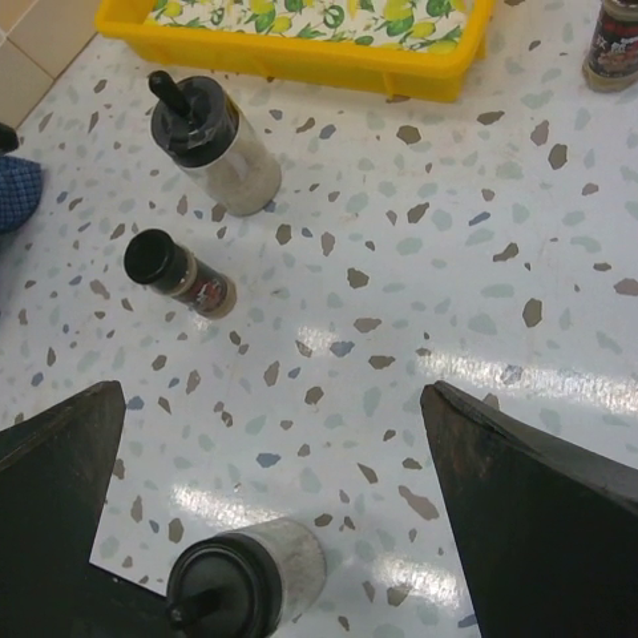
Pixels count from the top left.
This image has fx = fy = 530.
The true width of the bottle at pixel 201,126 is 5.9 centimeters.
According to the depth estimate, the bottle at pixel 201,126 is 36.4 centimeters from the camera.
